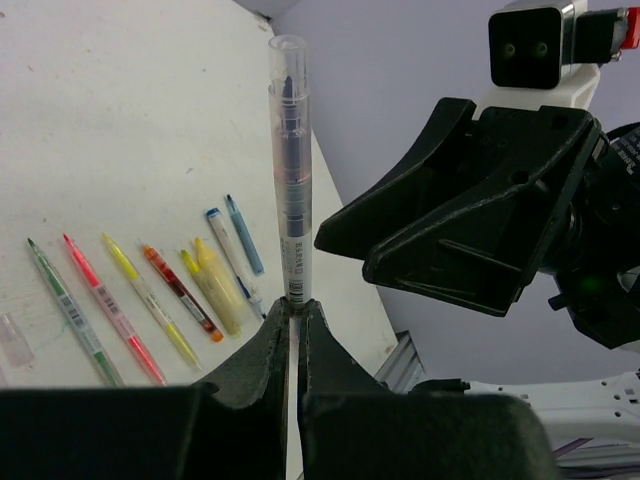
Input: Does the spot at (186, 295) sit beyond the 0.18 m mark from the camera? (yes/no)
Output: Yes.
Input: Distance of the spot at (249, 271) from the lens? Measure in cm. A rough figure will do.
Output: 46 cm.
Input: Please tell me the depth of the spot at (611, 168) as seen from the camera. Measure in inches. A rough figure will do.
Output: 9 in.
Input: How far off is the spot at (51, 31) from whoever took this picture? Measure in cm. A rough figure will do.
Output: 35 cm.
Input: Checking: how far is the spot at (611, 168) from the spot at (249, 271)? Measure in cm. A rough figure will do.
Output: 36 cm.
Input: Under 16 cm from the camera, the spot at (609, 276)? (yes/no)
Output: No.
